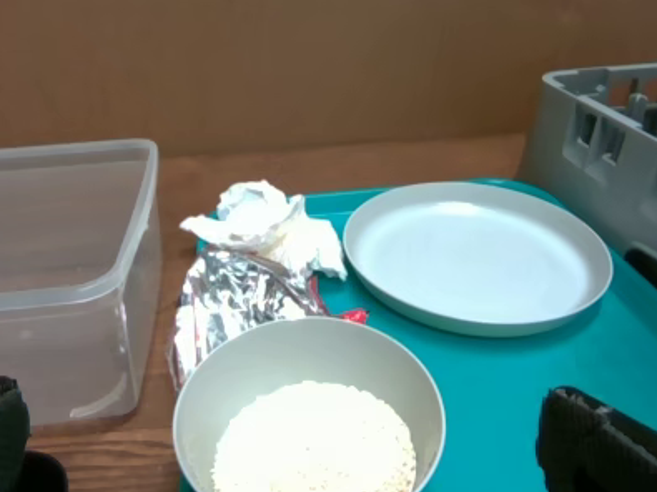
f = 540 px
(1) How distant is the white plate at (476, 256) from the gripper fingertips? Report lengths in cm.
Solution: 35.1cm
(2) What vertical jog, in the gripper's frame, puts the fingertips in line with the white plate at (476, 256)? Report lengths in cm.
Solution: down 13.8cm
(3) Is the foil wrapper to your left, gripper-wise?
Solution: yes
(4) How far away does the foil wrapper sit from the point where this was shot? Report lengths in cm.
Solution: 32.5cm
